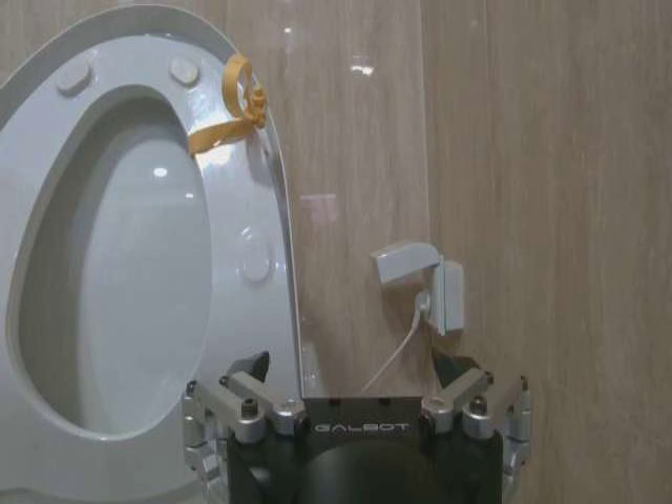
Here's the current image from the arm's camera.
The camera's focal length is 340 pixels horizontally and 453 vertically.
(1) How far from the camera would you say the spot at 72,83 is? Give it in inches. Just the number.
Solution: 15.4
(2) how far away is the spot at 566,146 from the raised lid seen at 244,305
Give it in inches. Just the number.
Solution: 14.8
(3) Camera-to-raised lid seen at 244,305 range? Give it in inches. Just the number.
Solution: 13.9
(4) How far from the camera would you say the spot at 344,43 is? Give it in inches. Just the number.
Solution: 29.9
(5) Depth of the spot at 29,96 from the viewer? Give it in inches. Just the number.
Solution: 15.4
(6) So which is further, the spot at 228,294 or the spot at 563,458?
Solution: spot at 563,458
